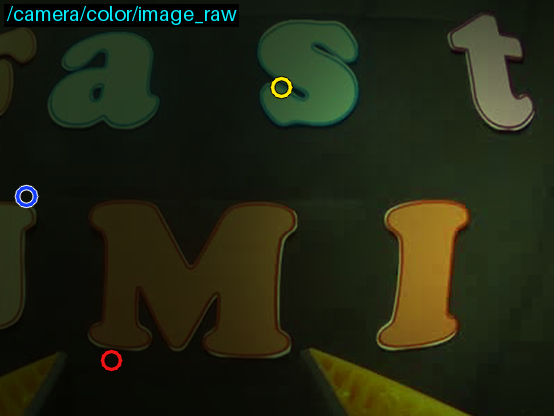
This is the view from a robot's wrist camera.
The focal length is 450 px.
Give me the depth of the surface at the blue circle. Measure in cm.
76.5
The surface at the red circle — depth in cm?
74.6
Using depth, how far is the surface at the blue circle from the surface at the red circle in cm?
38.9
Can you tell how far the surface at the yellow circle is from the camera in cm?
77.2
